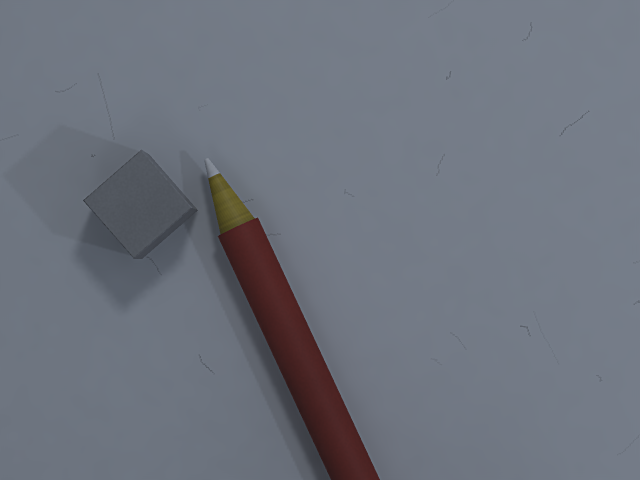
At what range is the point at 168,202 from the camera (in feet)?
1.56

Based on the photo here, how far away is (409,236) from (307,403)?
6.2 centimetres

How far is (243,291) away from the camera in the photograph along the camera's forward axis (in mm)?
490

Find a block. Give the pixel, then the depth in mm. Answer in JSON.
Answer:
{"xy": [140, 205], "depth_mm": 475}

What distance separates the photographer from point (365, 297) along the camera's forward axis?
498mm

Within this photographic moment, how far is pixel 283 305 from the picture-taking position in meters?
0.48

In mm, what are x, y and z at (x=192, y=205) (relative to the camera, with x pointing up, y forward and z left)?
(11, 489, 40)

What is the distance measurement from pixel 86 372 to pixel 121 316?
0.068ft

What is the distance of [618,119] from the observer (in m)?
0.50

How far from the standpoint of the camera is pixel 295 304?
0.49m

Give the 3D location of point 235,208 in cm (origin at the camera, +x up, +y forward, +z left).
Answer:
(1.0, 48.7, 2.6)

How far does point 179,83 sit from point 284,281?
7.2 cm

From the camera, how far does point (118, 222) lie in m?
0.47

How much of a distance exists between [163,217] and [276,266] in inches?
1.53

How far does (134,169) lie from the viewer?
1.558ft
